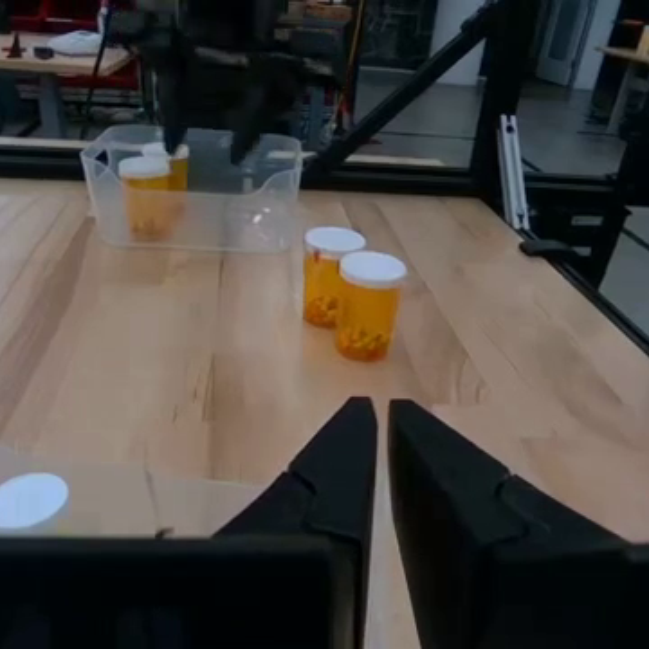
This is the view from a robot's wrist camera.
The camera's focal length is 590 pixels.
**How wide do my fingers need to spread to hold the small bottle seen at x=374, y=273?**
approx. 0.038 meters

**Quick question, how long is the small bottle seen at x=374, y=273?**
approx. 0.077 meters

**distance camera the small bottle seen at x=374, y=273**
approx. 0.391 meters

